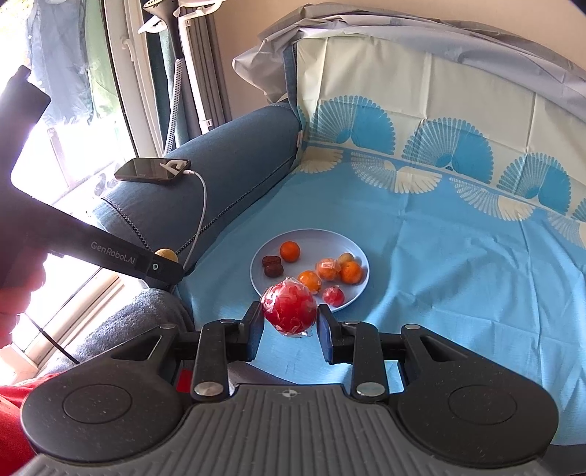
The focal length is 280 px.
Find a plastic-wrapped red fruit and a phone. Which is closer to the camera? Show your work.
Plastic-wrapped red fruit: pixel (289, 306), depth ≈ 12.5 cm
Phone: pixel (139, 169), depth ≈ 46.9 cm
Comparison: 12.5 < 46.9
Answer: plastic-wrapped red fruit
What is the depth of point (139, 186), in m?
0.438
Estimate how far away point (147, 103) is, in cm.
96.7
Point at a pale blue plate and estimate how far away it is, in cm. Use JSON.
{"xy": [318, 245], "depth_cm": 50.6}
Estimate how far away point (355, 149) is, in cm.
75.4
